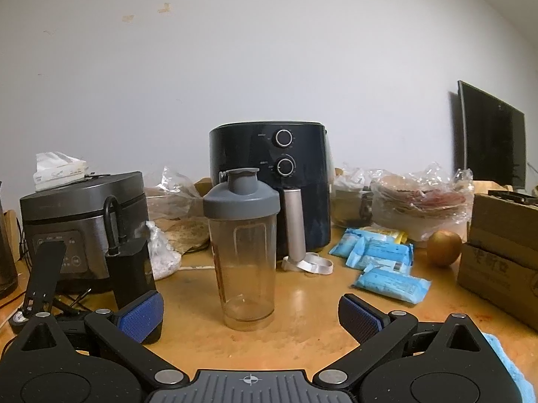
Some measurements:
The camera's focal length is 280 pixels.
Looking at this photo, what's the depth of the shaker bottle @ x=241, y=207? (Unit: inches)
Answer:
11.6 inches
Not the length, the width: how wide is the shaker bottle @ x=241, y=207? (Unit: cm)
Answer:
7.6 centimetres
